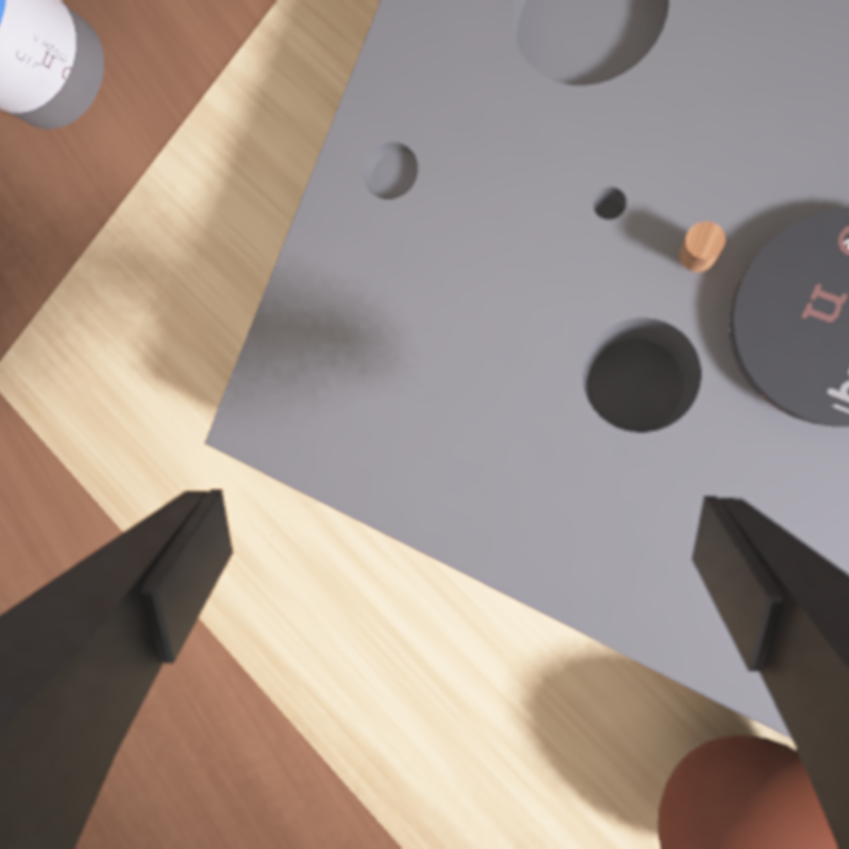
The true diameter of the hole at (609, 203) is 1cm.
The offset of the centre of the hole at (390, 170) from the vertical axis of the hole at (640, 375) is 9cm.
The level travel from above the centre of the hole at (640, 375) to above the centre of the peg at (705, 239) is 4cm.
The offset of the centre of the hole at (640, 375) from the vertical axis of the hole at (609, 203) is 5cm.
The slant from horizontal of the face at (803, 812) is 50 degrees.
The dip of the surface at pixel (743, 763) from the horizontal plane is 75 degrees.
